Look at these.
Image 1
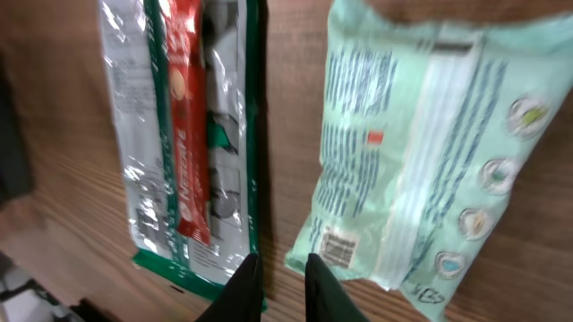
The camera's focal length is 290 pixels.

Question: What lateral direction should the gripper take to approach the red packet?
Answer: left

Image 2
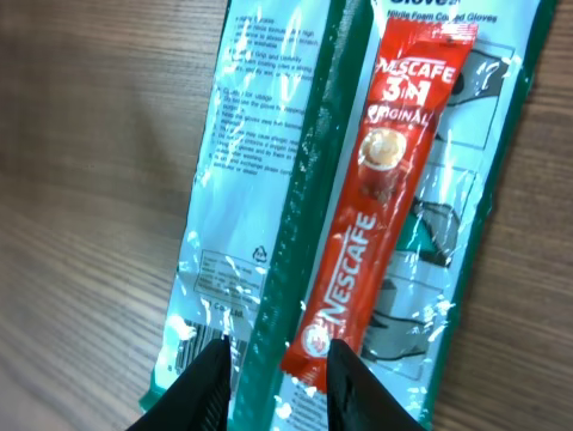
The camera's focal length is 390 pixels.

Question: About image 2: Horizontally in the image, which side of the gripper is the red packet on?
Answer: right

